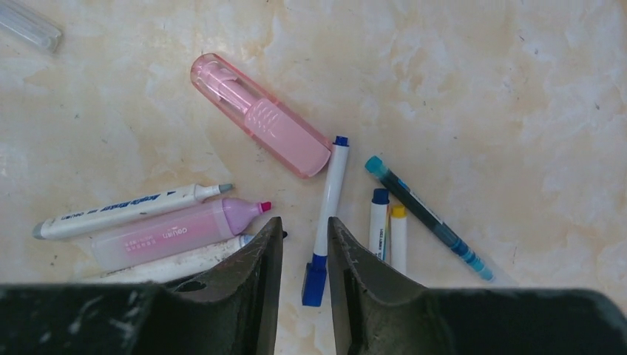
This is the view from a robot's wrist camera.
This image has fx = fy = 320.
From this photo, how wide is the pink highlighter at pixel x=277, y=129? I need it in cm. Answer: 2.3 centimetres
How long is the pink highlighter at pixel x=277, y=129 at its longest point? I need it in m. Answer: 0.085 metres
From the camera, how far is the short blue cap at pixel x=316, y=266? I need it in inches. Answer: 7.6 inches
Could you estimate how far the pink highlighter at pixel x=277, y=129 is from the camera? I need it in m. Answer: 0.169 metres
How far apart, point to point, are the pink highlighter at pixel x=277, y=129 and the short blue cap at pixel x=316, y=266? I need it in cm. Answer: 8.5 centimetres
